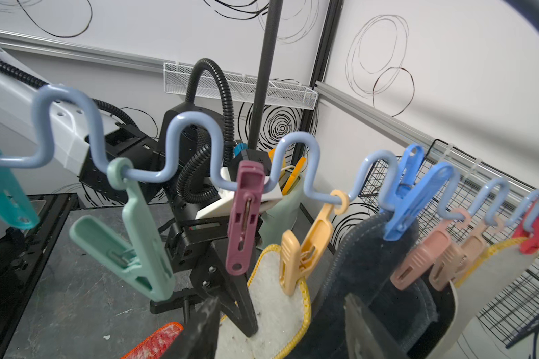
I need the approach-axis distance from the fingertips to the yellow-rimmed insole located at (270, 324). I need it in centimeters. ~4.7cm.
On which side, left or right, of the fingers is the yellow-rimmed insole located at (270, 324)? Left.
